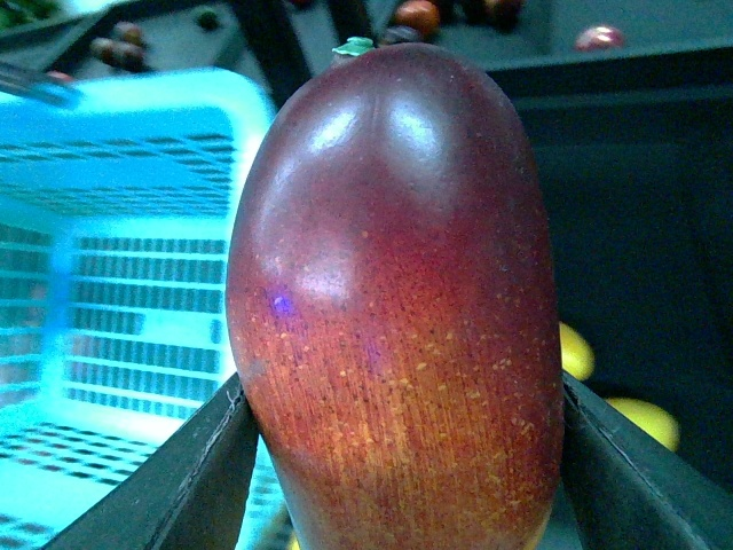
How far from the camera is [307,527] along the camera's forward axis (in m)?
0.084

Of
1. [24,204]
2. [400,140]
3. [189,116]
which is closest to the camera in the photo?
[400,140]

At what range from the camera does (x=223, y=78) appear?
0.228m

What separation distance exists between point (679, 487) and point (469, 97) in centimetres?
6.6

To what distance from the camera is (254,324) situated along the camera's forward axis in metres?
0.075

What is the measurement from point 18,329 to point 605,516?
0.494 meters

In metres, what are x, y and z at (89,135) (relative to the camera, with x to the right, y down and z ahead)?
(-0.166, -0.087, 0.271)

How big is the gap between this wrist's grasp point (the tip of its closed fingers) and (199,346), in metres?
0.358

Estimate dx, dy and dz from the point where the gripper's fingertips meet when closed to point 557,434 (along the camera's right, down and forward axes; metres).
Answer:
(0.025, 0.004, -0.023)

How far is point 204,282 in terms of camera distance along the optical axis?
16.71 inches

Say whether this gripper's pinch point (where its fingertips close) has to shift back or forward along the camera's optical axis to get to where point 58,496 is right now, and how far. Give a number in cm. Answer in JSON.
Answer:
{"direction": "forward", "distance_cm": 21.5}

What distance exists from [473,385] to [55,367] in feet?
1.636

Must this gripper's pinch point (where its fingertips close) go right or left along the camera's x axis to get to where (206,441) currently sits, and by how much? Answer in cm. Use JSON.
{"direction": "left", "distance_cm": 3.3}

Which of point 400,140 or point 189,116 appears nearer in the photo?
point 400,140

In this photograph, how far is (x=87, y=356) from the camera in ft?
1.448

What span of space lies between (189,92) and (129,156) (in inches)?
3.64

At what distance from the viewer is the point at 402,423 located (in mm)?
68

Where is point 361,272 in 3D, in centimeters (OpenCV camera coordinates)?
(-0.1, -0.1, 6.7)

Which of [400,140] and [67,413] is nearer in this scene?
[400,140]

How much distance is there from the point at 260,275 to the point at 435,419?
0.035 meters

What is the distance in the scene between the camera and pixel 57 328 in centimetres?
44.6

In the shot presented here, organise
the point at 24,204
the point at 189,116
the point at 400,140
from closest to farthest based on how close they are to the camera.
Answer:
1. the point at 400,140
2. the point at 189,116
3. the point at 24,204

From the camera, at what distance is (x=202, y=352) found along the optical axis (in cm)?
41.7

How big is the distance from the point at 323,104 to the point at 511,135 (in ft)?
0.104

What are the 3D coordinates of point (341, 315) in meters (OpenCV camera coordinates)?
(-0.004, 0.005, 0.067)

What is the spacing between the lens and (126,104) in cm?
23.7

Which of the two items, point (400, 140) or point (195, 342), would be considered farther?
point (195, 342)
